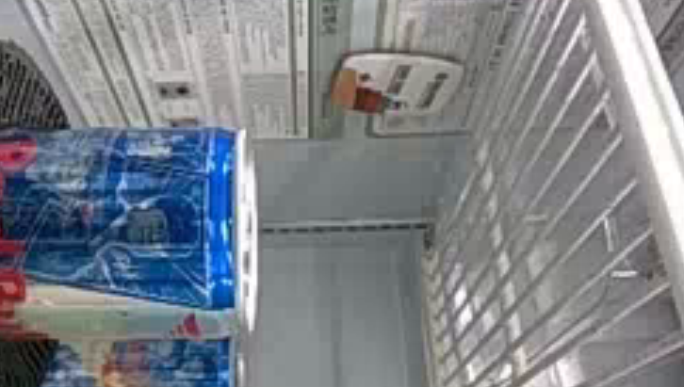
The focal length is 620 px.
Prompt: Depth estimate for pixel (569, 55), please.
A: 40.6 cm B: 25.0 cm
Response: B: 25.0 cm

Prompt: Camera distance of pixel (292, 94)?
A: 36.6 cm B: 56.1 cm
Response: A: 36.6 cm

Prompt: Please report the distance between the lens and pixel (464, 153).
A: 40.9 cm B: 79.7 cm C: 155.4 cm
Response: A: 40.9 cm

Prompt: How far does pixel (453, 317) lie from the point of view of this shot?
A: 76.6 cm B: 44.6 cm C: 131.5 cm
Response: B: 44.6 cm

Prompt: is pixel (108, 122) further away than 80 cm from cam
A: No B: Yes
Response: A: No

